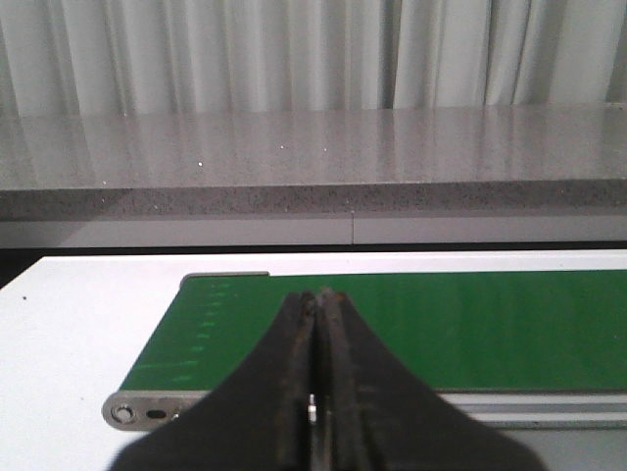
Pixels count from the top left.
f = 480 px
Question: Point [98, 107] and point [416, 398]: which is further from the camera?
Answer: point [98, 107]

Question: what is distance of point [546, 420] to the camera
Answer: 28.4 centimeters

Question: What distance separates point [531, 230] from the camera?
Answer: 61.5 centimeters

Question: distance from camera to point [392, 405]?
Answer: 7.1 centimeters

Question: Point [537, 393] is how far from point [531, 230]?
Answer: 37.5 centimeters

